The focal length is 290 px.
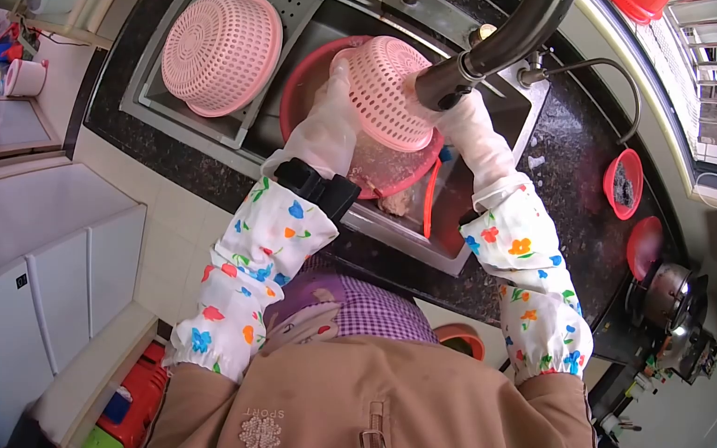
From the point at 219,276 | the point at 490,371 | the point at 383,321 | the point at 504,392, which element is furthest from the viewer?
the point at 383,321

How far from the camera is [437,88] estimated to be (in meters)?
0.252

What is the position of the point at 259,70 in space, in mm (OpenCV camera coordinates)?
(-160, -242, 389)

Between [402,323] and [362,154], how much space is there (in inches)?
12.65

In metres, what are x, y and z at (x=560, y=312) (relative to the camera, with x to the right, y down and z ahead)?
(0.224, 0.102, 0.250)

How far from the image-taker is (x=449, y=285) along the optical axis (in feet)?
1.720

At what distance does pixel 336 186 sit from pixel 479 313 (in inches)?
16.92

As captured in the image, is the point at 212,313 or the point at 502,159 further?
the point at 502,159

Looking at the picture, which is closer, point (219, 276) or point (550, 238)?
point (219, 276)

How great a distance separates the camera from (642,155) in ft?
1.416

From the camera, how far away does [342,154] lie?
0.336 m

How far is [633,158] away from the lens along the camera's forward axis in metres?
0.451

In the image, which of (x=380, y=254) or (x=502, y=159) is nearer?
(x=502, y=159)

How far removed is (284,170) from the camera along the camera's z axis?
318 mm

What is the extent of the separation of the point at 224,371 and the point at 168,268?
1447mm

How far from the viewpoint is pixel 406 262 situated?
50.6 cm

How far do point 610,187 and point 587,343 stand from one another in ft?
1.438

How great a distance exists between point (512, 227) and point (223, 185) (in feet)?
1.423

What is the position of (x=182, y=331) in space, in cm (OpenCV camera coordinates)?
(-16.1, 9.9, 21.1)

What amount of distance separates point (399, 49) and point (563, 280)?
1.294ft

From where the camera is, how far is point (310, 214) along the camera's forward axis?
30.5 cm

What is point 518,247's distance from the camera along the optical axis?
0.299m

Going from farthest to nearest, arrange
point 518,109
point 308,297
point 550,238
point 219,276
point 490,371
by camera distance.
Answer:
point 518,109 → point 308,297 → point 550,238 → point 219,276 → point 490,371
